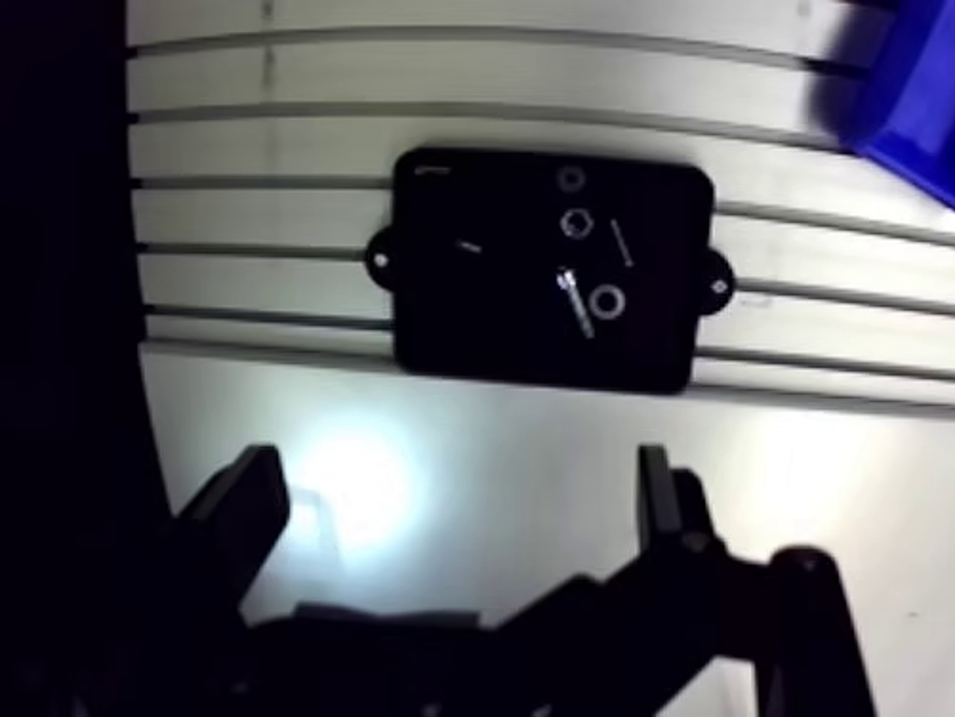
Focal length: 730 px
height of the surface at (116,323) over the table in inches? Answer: 0.7
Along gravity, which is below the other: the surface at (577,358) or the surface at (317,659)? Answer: surface at (577,358)
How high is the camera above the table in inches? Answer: 18.2
